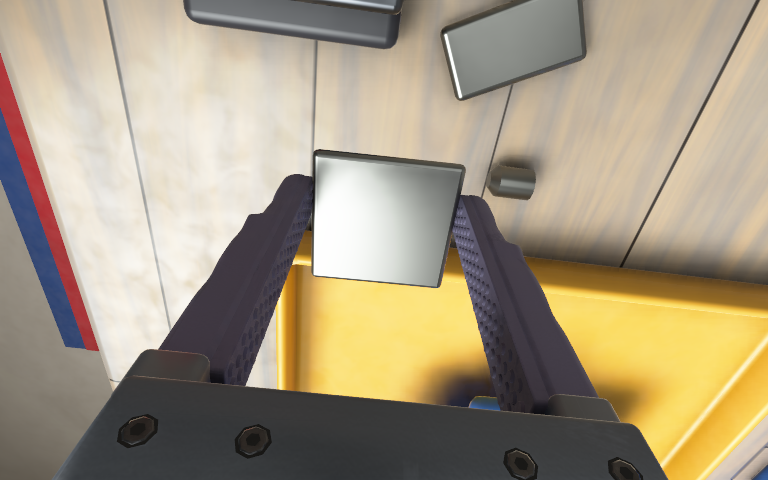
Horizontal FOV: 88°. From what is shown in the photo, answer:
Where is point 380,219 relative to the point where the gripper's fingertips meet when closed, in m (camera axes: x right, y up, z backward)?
(-0.002, -0.007, 0.001)

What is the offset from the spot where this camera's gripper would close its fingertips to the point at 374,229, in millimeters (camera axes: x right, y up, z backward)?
(-4, -11, -1)

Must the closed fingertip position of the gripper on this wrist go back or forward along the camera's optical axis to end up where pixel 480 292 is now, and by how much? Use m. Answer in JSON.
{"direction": "back", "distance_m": 0.045}

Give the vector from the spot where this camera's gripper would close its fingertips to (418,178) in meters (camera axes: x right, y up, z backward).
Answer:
(0.013, 0.009, 0.011)

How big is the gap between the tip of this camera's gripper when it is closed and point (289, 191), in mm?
41

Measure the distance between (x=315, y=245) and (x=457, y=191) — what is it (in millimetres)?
64

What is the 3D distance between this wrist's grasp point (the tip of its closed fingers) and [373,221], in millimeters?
9

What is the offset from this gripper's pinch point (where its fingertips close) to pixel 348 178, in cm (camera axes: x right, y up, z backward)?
(-1.4, 0.9, 1.0)

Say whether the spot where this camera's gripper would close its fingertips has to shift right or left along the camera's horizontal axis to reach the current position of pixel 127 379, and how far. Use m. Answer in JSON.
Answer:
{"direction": "left", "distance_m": 0.039}

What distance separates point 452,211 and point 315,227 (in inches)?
2.26

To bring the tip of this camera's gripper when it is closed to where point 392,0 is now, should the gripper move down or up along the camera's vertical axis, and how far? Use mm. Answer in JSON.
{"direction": "up", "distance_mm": 112}

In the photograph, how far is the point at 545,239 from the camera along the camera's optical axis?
0.349 meters

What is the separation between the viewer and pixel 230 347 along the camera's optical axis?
0.081 m

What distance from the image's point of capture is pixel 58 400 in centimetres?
168.2

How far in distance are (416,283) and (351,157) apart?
0.065 meters

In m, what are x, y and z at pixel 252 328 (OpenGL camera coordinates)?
(-0.030, -0.020, -0.091)

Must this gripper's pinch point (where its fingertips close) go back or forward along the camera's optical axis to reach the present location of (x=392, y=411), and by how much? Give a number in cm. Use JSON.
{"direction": "back", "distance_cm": 10.7}

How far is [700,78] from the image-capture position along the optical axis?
28.0 centimetres

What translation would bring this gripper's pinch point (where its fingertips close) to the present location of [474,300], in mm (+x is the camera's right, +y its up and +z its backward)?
(28, -34, 40)

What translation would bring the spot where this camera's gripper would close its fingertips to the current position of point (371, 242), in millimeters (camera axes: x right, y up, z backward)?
(-6, -16, -4)
